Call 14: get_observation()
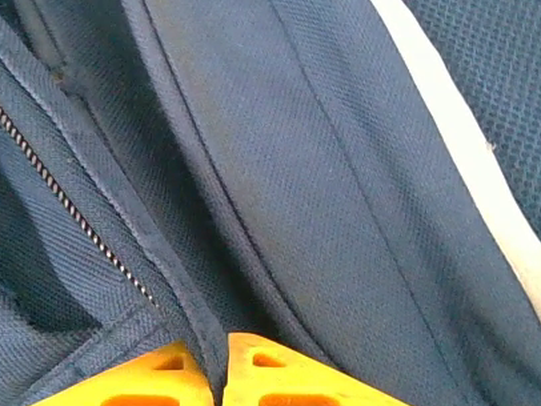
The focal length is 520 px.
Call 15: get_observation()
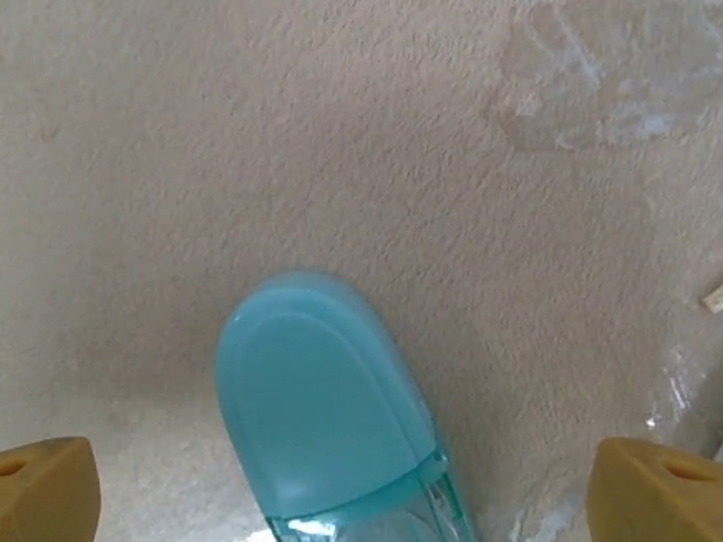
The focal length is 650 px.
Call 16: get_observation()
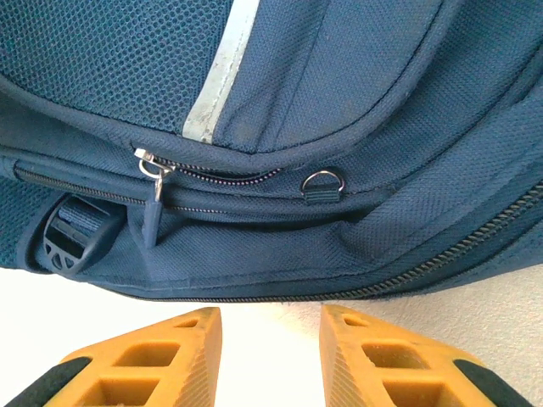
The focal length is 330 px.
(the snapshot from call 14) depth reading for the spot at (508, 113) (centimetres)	12
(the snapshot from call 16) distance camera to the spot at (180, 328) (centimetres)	8
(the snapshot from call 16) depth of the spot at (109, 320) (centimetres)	18
